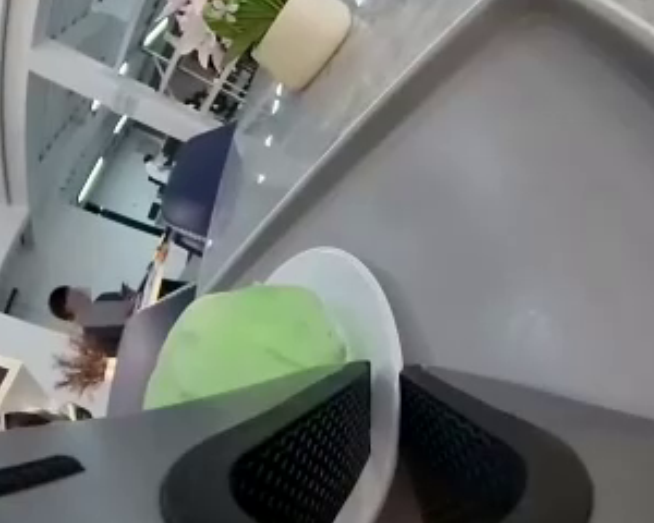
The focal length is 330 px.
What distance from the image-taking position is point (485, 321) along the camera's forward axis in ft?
0.332

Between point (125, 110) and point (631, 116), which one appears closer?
point (631, 116)

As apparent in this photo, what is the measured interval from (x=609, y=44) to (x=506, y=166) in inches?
2.24

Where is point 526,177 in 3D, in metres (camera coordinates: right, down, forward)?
(0.068, -0.028, 0.097)

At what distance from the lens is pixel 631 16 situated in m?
0.055

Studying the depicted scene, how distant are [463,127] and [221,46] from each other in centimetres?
32.3

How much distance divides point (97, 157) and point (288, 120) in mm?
5561

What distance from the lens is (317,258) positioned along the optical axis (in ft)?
0.480

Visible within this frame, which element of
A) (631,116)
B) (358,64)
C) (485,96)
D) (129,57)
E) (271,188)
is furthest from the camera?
(129,57)

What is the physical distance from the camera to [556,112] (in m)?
0.089

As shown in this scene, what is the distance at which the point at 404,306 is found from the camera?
0.134 metres

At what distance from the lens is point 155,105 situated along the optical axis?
2637mm

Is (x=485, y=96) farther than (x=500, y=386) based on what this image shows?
Yes

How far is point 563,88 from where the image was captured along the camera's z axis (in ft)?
0.288

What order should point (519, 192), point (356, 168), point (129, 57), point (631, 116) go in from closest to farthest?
point (631, 116)
point (519, 192)
point (356, 168)
point (129, 57)

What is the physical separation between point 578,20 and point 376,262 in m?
0.134

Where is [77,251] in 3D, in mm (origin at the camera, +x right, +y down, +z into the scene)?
(-3846, -37, 4619)

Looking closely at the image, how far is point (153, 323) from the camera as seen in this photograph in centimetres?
59.7

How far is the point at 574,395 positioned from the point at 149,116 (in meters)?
3.382

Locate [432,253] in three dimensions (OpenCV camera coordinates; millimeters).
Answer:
(42, -2, 128)

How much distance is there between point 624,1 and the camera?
77 mm

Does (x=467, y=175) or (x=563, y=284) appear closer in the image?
(x=563, y=284)

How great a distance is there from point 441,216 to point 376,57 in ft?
0.657
